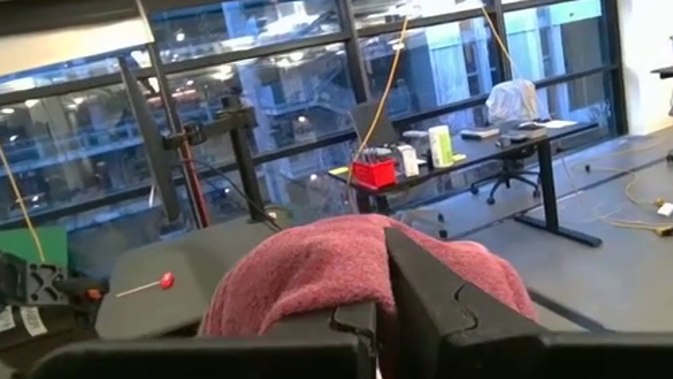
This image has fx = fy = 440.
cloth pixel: 333,280
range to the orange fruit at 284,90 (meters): not in frame
